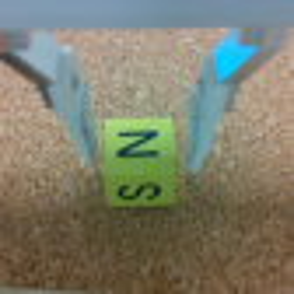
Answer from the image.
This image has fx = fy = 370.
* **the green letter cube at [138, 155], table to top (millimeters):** 35
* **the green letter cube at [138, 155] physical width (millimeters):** 33
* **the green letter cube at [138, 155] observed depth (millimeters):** 175
